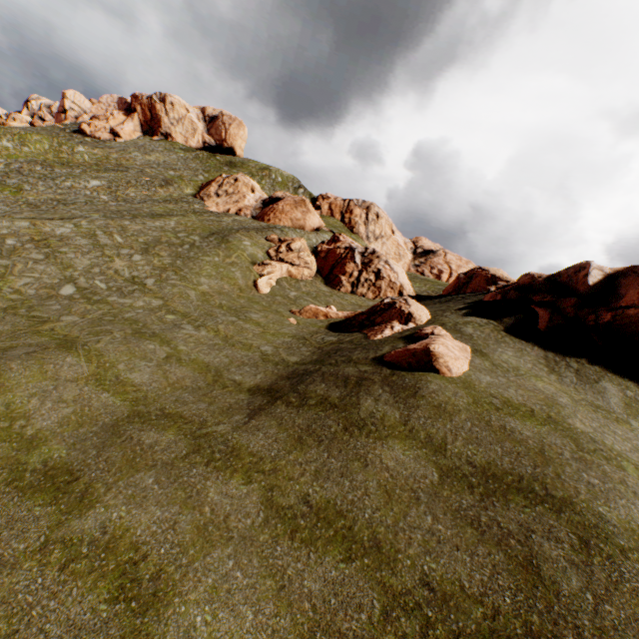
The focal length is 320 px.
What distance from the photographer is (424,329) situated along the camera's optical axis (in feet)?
53.1

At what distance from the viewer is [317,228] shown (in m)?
47.4

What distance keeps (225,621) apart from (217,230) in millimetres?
33582

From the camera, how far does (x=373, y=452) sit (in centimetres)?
921

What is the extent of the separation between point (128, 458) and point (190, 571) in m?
3.72

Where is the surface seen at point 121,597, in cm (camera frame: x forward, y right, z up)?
(584, -362, -508)

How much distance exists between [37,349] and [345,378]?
41.2 ft

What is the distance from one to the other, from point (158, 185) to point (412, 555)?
2240 inches

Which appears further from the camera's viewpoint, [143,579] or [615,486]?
[615,486]

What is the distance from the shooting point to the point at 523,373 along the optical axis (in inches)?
528

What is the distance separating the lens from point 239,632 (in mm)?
5648

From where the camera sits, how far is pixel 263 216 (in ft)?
144

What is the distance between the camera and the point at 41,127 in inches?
2731

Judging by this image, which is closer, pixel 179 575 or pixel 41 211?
pixel 179 575

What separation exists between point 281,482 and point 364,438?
110 inches

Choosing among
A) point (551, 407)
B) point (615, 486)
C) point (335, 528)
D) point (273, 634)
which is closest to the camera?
point (273, 634)

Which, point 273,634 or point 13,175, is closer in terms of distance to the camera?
point 273,634

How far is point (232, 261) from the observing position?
1141 inches

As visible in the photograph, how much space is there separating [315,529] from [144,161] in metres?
70.6

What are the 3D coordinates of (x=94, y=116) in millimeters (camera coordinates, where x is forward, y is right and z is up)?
(72438, -51046, 46066)

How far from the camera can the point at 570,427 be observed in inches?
411

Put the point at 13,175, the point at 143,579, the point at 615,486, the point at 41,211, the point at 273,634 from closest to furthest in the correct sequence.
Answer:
the point at 273,634, the point at 143,579, the point at 615,486, the point at 41,211, the point at 13,175

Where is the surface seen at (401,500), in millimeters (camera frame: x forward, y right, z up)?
(8039, 2073, -4560)
